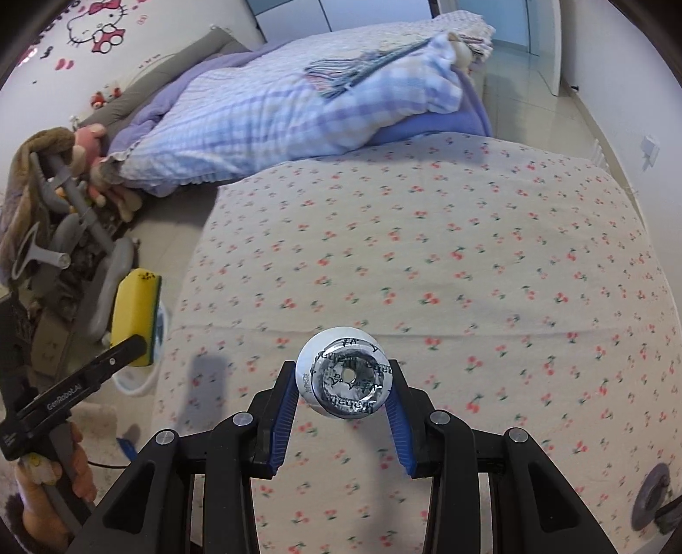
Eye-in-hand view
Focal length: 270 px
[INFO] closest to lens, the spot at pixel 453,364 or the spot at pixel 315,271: spot at pixel 453,364
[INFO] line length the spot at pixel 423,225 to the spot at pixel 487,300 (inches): 4
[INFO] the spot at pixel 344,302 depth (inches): 11
